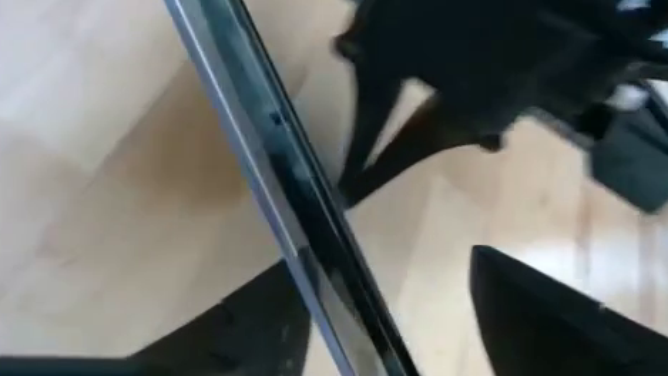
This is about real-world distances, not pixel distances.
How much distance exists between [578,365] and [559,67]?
7.3 cm

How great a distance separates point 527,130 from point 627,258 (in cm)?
15.2

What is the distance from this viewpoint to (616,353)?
58mm

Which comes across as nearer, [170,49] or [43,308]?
[43,308]

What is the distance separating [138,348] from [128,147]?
2.81 inches

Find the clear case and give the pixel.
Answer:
(289, 224)

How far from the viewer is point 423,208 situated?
25.6 centimetres

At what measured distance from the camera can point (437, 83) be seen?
11.8 centimetres

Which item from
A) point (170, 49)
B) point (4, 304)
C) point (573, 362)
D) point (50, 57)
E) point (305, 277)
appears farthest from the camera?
point (170, 49)

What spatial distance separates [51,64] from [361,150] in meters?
0.121

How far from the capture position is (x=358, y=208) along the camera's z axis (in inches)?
8.94

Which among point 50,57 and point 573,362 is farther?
point 50,57

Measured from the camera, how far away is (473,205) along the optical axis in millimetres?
284

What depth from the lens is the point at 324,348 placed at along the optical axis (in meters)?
0.194

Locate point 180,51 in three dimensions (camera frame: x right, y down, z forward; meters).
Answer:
(-0.065, -0.058, 0.195)

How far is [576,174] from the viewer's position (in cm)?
37.9

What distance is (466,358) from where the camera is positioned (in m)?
0.243

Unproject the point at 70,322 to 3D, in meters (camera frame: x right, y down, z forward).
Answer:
(-0.083, 0.042, 0.144)
